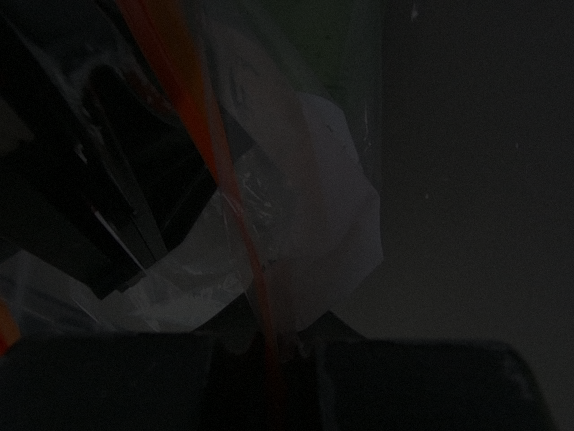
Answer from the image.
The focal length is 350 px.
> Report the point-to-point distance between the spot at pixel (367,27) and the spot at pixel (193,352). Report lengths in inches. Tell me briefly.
Straight line: 6.9in.
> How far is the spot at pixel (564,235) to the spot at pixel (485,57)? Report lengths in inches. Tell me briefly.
Close to 3.8in.
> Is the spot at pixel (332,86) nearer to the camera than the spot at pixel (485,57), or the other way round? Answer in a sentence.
The spot at pixel (485,57) is nearer.
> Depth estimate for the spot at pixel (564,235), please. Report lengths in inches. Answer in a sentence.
The depth is 6.9in.
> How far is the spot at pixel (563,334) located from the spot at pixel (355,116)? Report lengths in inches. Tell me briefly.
roughly 6.7in
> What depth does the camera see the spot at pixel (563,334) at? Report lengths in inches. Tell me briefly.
Roughly 7.7in from the viewpoint.
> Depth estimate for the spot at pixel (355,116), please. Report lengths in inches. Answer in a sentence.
The spot at pixel (355,116) sits about 7.4in away.
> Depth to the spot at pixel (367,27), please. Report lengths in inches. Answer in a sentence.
It's 6.5in away.
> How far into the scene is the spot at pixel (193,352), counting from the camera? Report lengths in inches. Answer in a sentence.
It's 1.3in away.
